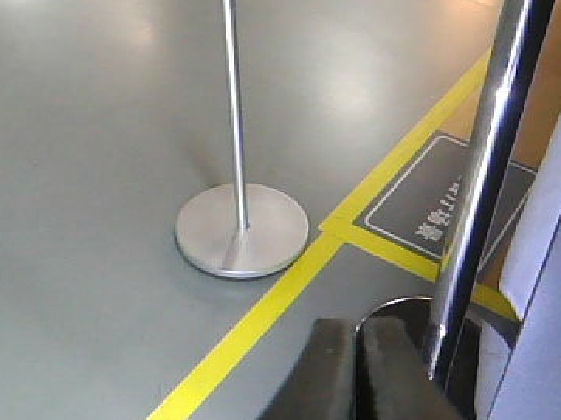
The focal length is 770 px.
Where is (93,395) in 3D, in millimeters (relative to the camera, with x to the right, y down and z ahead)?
(-302, 303, 1307)

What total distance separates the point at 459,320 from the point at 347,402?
1.161m

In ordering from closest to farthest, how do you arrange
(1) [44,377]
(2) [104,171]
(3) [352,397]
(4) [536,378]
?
(3) [352,397] → (4) [536,378] → (1) [44,377] → (2) [104,171]

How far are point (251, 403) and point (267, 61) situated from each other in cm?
106.3

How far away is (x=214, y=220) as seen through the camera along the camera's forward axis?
1.568 meters

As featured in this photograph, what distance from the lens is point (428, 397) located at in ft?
0.312

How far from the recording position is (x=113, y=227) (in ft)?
5.233

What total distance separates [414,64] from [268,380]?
1088mm

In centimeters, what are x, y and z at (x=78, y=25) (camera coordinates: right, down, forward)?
(-55.4, -51.1, 217.2)

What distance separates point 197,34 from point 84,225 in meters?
0.775

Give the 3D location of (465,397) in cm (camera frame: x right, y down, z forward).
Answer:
(31.5, 31.9, 128.9)

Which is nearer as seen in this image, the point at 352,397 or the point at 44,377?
the point at 352,397

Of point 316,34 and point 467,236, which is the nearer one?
point 467,236

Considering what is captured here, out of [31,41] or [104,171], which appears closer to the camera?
[104,171]

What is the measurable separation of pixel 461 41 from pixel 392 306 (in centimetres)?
106.7

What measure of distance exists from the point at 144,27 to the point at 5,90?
17.11 inches

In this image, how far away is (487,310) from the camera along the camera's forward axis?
1453mm

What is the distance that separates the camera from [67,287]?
1.476m

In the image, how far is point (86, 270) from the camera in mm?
1508

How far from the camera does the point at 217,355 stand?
4.479ft

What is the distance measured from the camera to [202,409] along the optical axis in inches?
50.70

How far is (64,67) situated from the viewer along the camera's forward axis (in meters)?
2.022

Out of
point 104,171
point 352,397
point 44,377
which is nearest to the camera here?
point 352,397
